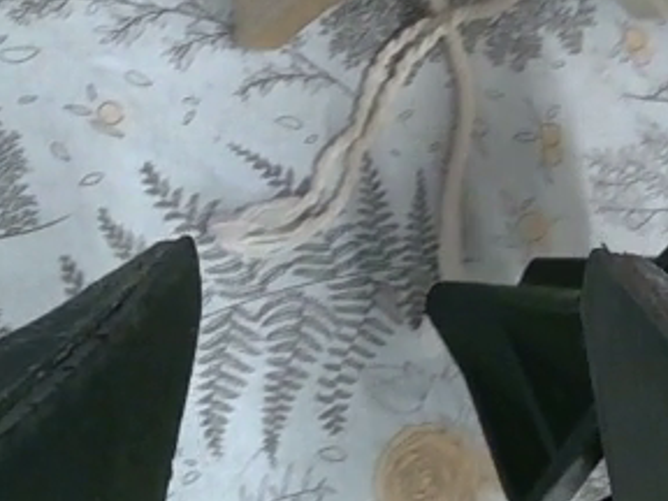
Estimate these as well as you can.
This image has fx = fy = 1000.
### Under 81cm from the camera, the point at (564, 126)?
Yes.

### Tell me how far it is between the point at (344, 26) and the point at (186, 465). Answer in cm.
15.3cm.

### Find the distance between the point at (119, 483) and the camera. Answer in cm.
11.5cm.

### Give me the range from the camera to the point at (351, 149). Answer in cm.
33.9cm.

### For this image, determine the depth of the point at (293, 237). Answer in cm.
33.1cm.

### Is the point at (295, 478) more distant from the camera than 55cm?
No.

### how far away is the point at (186, 465) from the camera in this shot
Answer in cm.
31.3cm.

### What's the distance to the point at (344, 26) from the camera position (cm)?
34.4cm.

